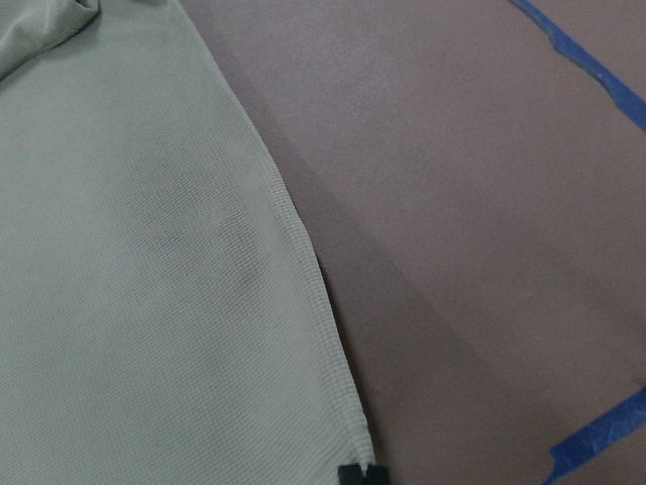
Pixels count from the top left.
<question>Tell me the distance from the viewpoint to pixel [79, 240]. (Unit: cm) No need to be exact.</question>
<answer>26 cm</answer>
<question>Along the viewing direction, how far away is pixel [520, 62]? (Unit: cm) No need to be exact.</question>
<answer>23 cm</answer>
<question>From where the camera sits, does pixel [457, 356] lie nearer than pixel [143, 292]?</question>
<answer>yes</answer>
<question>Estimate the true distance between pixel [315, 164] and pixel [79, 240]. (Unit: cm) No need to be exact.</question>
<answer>14 cm</answer>
